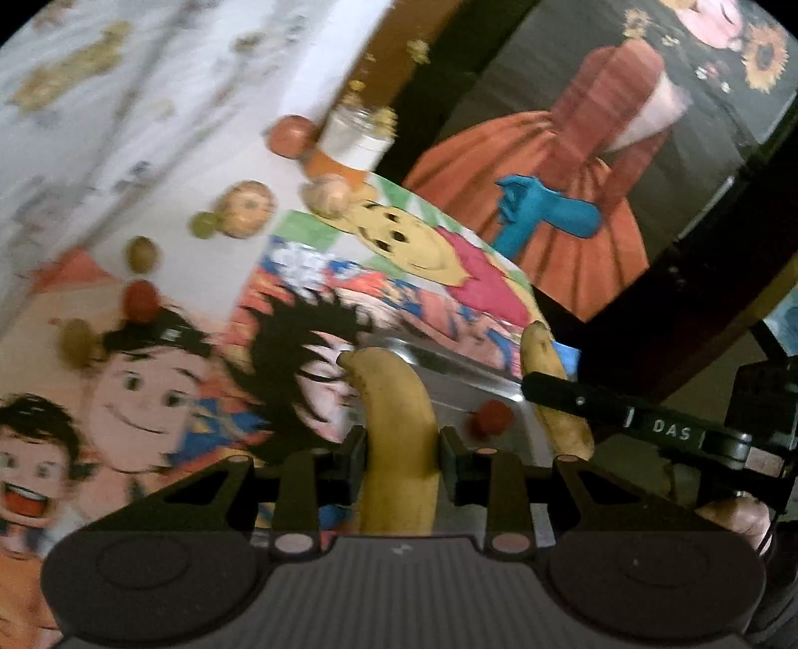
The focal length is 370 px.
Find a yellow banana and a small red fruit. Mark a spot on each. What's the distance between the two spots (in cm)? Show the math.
Yellow banana: at (396, 424), depth ~ 13.7 cm
Small red fruit: at (491, 416), depth ~ 30.3 cm
Offset in the image plane ~ 8.4 cm
Depth offset = 30.3 - 13.7 = 16.6 cm
Straight-line distance = sqrt(offset in the image plane**2 + depth offset**2) = sqrt(8.4**2 + 16.6**2) = 18.6 cm
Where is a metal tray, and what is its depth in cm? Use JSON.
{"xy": [450, 370], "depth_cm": 33.5}
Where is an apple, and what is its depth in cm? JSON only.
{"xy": [290, 135], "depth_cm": 41.2}
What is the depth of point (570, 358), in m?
0.418
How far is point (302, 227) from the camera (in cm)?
36.2
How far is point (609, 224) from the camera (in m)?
0.716
